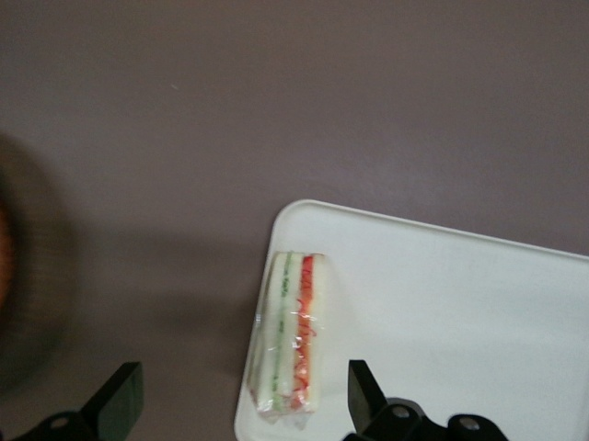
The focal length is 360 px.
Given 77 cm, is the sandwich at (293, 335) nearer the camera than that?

yes

